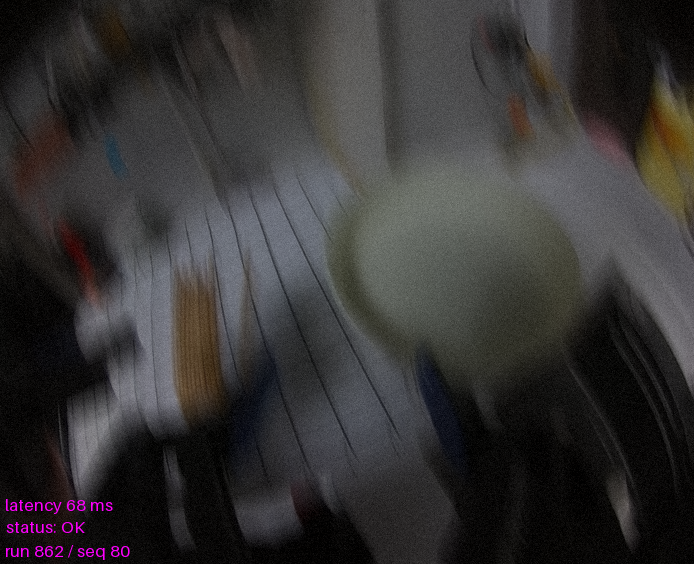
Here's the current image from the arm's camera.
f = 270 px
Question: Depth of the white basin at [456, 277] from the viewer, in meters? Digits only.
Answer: 0.292

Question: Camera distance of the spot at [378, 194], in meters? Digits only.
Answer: 0.340

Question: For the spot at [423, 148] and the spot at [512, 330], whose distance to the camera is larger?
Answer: spot at [423, 148]

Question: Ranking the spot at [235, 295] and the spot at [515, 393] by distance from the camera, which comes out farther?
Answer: spot at [235, 295]

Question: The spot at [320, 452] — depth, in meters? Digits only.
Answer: 0.233

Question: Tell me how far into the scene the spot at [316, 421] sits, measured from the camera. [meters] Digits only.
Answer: 0.252

